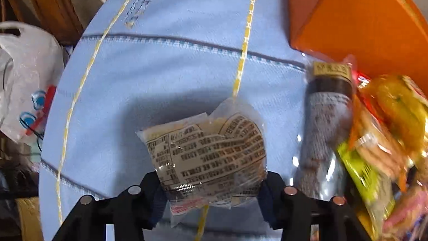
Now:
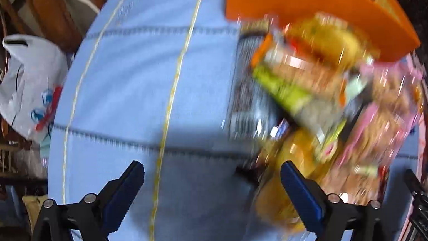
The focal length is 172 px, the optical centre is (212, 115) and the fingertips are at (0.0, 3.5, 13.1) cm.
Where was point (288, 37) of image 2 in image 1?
[366, 98]
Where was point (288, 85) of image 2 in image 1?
[368, 169]
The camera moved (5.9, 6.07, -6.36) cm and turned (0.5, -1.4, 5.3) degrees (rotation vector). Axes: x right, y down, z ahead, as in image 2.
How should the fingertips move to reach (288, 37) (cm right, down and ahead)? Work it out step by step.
Same point in image 1: (366, 98)
Lens distortion: too large to triangulate
Estimated depth ≈ 16.4 cm
Right of the camera ≈ 8.5 cm
Down from the camera ≈ -8.8 cm
From the fingertips = (right, down, depth) − fingertips = (8.5, -8.8, 16.4) − (0.0, 3.5, 13.1) = (8.5, -12.3, 3.3) cm
Between the fingers? no
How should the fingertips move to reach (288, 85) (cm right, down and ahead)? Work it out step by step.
Same point in image 1: (368, 169)
Lens distortion: too large to triangulate
Estimated depth ≈ 14.8 cm
Right of the camera ≈ 7.1 cm
Down from the camera ≈ -2.9 cm
From the fingertips = (right, down, depth) − fingertips = (7.1, -2.9, 14.8) − (0.0, 3.5, 13.1) = (7.1, -6.4, 1.7) cm
Between the fingers? no
